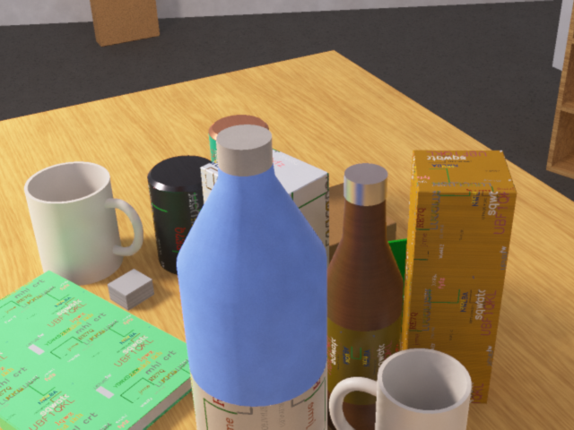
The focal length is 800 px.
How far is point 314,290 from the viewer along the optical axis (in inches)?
17.86

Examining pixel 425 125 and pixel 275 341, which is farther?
pixel 425 125

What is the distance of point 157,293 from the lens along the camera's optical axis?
82.6cm

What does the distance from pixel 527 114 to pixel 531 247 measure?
195.8cm

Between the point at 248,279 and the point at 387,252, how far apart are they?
0.566 feet

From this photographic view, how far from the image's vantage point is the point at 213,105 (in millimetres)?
1218

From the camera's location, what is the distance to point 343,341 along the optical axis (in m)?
0.603

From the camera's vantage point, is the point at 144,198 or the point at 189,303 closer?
the point at 189,303

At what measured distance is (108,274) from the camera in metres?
0.851

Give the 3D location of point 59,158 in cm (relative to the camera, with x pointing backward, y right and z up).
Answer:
(-108.6, -30.9, 7.7)

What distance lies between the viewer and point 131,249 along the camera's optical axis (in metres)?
0.838

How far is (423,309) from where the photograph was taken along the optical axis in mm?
634

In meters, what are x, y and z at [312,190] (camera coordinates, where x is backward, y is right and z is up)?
(-0.679, 0.022, 0.021)

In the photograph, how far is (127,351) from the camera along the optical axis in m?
0.726

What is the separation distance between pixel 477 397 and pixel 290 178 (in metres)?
0.242

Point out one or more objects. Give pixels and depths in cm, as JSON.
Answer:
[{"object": "box", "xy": [457, 257], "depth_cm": 60.5}, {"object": "mug", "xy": [79, 224], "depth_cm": 80.3}, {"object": "block", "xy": [131, 289], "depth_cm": 80.0}, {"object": "bottle", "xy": [362, 294], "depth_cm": 57.7}]

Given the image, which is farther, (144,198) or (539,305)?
(144,198)

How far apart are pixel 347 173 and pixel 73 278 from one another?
0.396m
